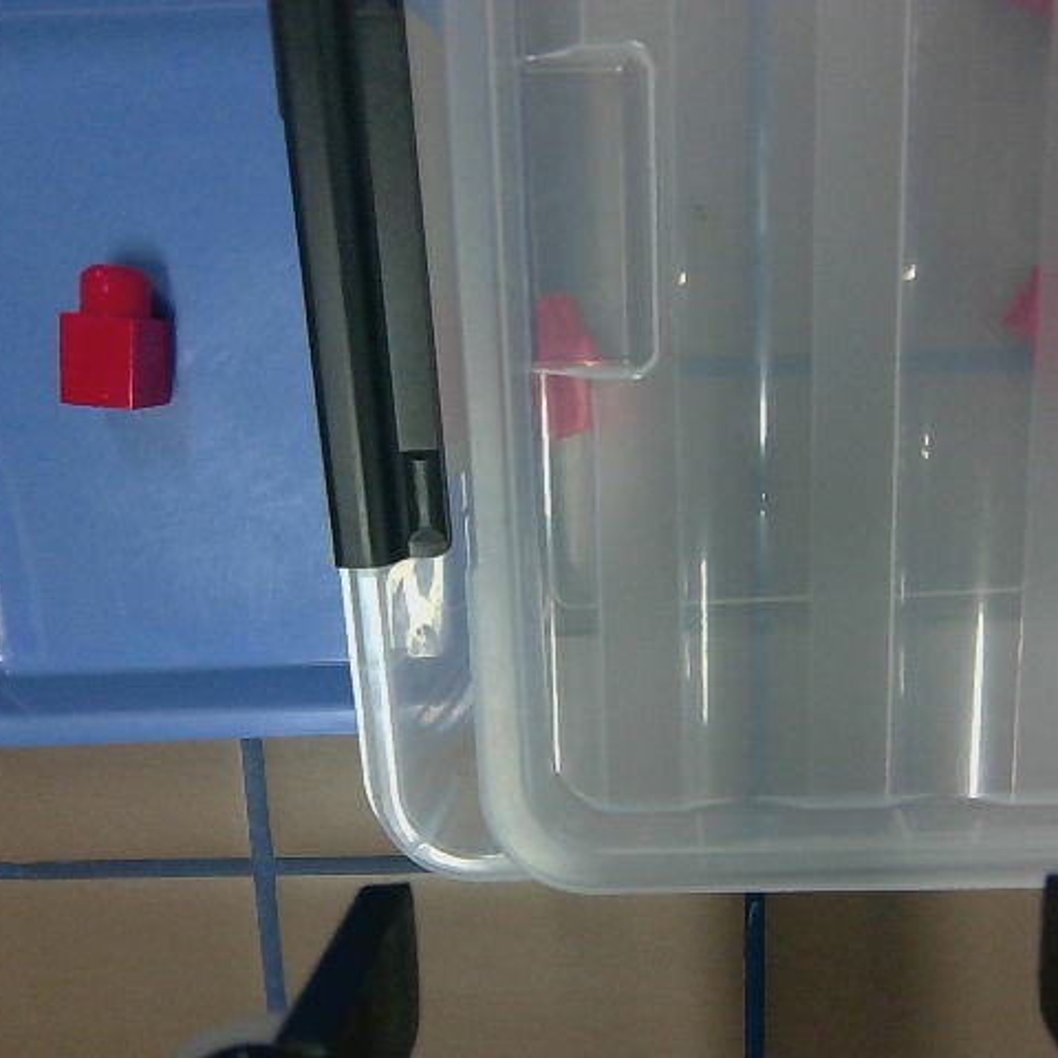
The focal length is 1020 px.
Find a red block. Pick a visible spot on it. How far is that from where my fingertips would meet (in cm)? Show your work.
Where the fingertips would meet: pixel (722, 899), depth ≈ 16.0 cm
Red block: pixel (115, 347), depth ≈ 41.3 cm
Ahead = object depth − fingertip depth = 41.3 − 16.0 = 25.3 cm
Right of the fingertips ≈ -22.6 cm
Down from the fingertips ≈ -13.3 cm
Total distance = √(ahead² + right² + down²) = √(25.3² + (-22.6)² + (-13.3)²) = 36.4 cm
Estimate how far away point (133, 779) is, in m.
0.482
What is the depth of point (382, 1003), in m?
0.127
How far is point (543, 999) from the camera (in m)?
0.507
